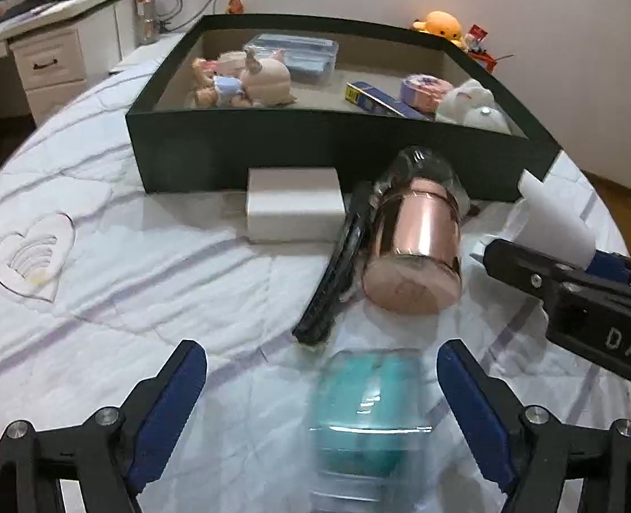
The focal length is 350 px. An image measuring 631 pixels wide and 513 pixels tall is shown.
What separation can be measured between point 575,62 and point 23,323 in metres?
2.005

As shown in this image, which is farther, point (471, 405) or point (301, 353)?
point (301, 353)

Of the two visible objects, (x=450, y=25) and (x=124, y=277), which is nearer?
(x=124, y=277)

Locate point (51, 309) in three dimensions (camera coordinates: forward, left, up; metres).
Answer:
(0.135, 0.131, -0.027)

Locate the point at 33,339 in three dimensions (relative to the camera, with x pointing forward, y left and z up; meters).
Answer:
(0.124, 0.137, -0.041)

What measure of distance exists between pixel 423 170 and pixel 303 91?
0.573 feet

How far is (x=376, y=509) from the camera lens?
103mm

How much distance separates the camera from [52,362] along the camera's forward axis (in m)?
0.120

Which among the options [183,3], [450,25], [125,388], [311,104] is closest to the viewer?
[125,388]

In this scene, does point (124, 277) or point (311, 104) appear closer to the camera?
point (124, 277)

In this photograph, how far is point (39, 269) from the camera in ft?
0.483

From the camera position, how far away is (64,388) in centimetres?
11.4

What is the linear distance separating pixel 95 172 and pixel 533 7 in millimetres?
1693

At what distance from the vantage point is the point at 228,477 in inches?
4.19

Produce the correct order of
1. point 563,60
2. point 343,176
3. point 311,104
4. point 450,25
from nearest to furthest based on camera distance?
point 343,176 → point 311,104 → point 450,25 → point 563,60

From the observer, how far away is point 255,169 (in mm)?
188

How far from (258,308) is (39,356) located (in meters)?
0.112

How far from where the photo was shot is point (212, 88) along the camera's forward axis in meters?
0.233

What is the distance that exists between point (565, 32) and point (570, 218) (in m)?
1.714

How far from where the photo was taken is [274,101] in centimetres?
25.4

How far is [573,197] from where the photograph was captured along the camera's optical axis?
249mm

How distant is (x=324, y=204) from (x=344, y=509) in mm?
140

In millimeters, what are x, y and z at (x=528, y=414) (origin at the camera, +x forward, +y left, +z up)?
(67, -52, -39)
